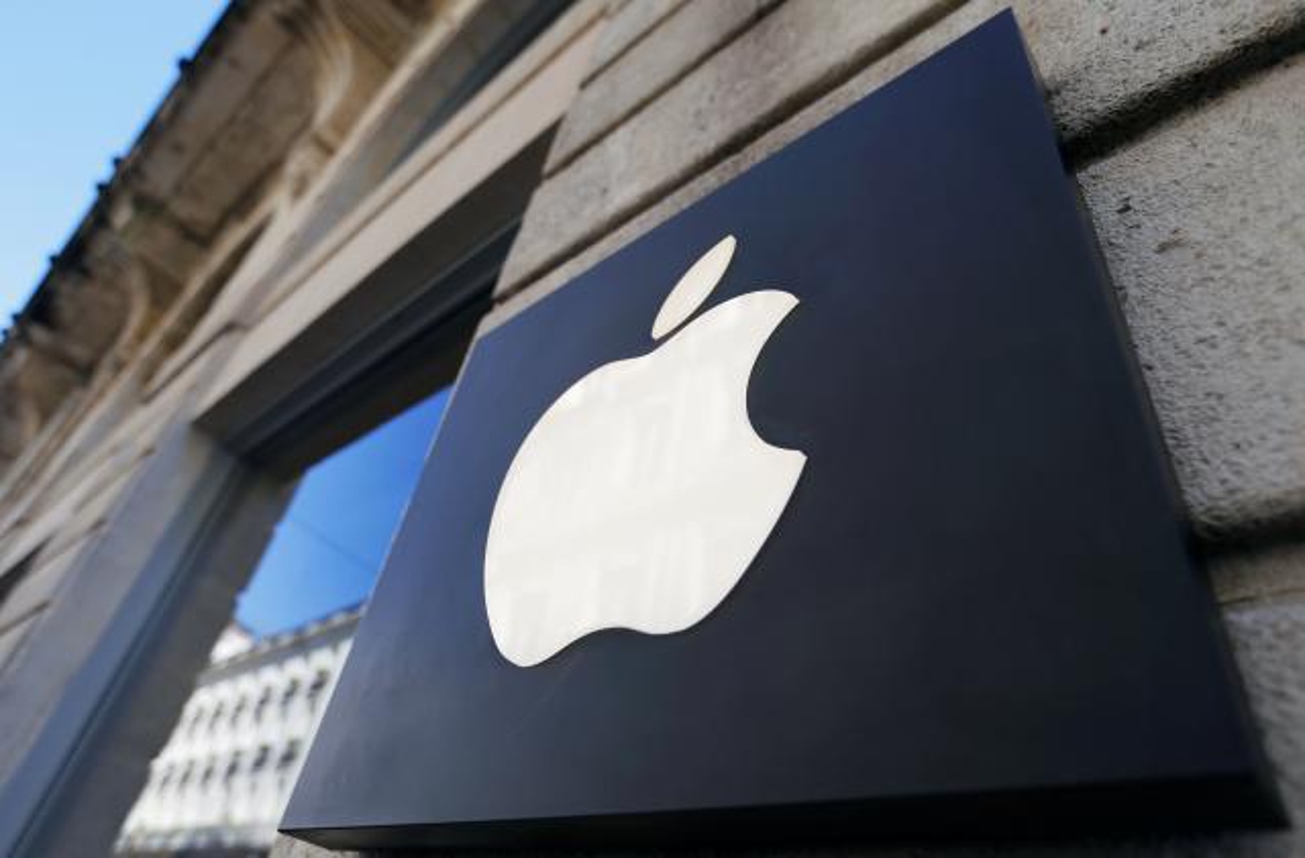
lens-to-apple leaf distance ... 30.1 inches
lens-to-dark grey sign panel distance ... 20.9 inches
lens-to-white apple shape distance ... 25.5 inches
lens-to-spot at (x=529, y=632) distance ... 25.4 inches
